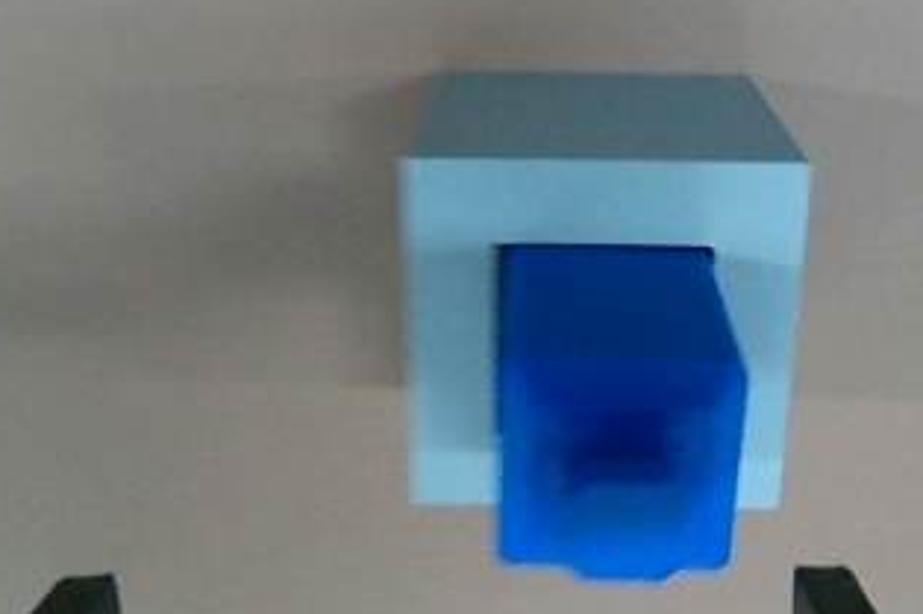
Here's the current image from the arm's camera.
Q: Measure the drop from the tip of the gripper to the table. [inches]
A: ~7.4 inches
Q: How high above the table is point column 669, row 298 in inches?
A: ~4.1 inches
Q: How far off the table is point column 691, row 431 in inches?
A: ~5.3 inches
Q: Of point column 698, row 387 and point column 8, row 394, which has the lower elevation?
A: Point column 8, row 394
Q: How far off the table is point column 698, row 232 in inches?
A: ~3.1 inches
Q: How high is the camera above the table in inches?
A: ~12.5 inches
